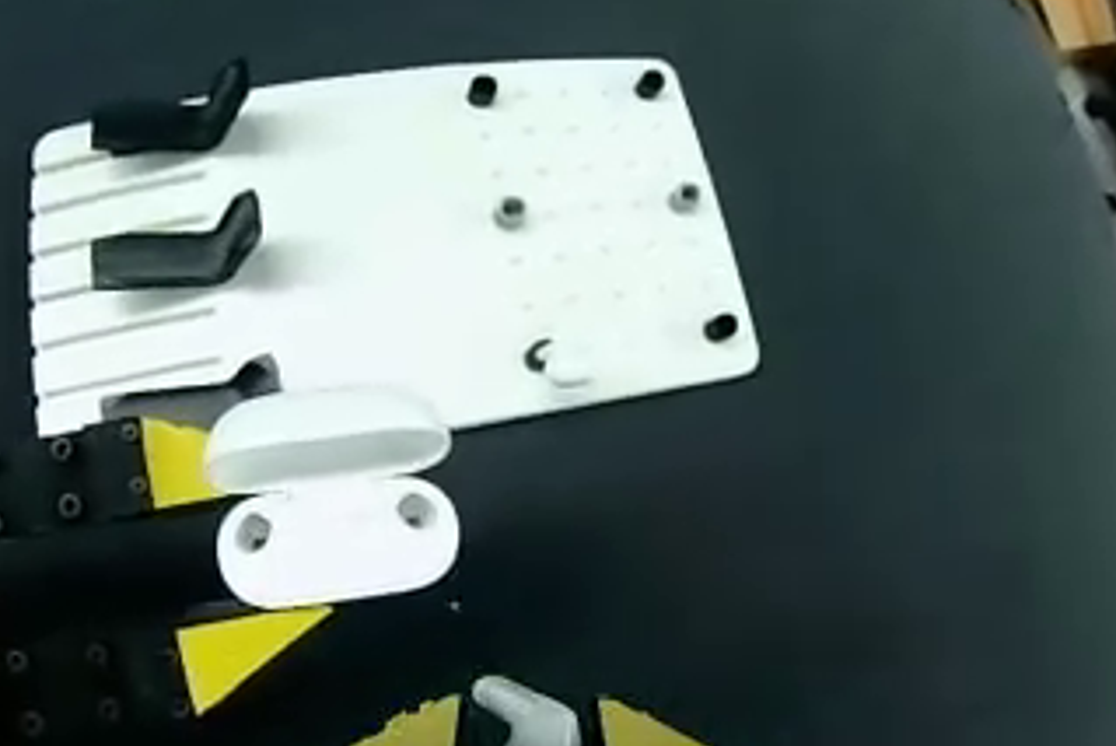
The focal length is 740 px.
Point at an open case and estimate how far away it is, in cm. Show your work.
Position in the image: (337, 537)
Endpoints: (239, 506), (430, 485)
Span in the image = sqrt((430 - 239)**2 + (506 - 485)**2) = 192 px
Physical span ~ 3.9 cm
Distance = focal length * physical span / span in the image = 740 * 3.9 / 192 = 15.0 cm
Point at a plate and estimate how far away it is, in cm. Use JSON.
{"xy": [453, 229], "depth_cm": 28.9}
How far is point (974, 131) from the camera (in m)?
0.390
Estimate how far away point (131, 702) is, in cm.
13.2
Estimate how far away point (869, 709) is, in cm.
31.3
